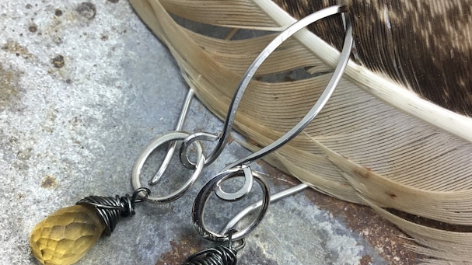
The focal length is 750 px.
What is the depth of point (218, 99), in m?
0.10
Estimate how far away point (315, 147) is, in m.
0.10
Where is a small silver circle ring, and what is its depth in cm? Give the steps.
Location: (208, 193)
Edge pixels: (197, 229), (262, 177)
Size in the image = √((262 − 197)² + (229 − 177)²) = 83 px
True size ≈ 1.0 cm
Depth = focal length × true size / size in the image = 750 × 1.0 / 83 = 9.0 cm
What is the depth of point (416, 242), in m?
0.10
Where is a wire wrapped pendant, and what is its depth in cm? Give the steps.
Location: (79, 227)
Edge pixels: (33, 253), (148, 190)
Size in the image = √((148 − 33)² + (253 − 190)²) = 131 px
True size ≈ 1.5 cm
Depth = focal length × true size / size in the image = 750 × 1.5 / 131 = 8.6 cm
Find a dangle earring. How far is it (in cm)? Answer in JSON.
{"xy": [222, 257], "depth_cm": 8.8}
